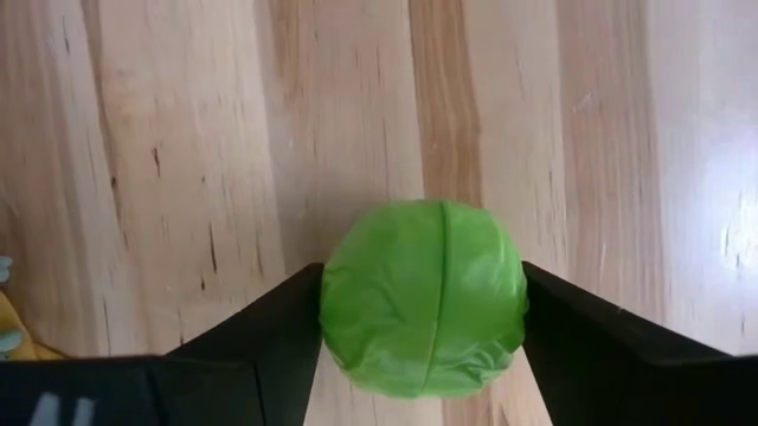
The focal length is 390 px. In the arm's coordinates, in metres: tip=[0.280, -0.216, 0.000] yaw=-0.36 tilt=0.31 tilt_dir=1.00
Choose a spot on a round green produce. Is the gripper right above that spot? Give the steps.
Round green produce: pixel (423, 295)
Where the gripper would land: (422, 278)
Offset right in the image ≈ -0.004 m
Offset up in the image ≈ 0.003 m
Image right, in the arm's axes = (cos(yaw), sin(yaw)) = (cos(-0.36), sin(-0.36)) = (0.936, -0.352)
Image up, in the arm's axes = (-sin(yaw), cos(yaw)) = (0.352, 0.936)
Move = offset right × image right + offset up × image up = -0.004 × (0.936, -0.352) + 0.003 × (0.352, 0.936) = (-0.003, 0.004) m
Goal = tip + move = (0.280, -0.216) + (-0.003, 0.004) = (0.277, -0.212) m
Length of the move = √((-0.003)² + 0.004²) = 0.005 m
Lined up (within 0.02 m)? 0.005 < 0.02, so yes
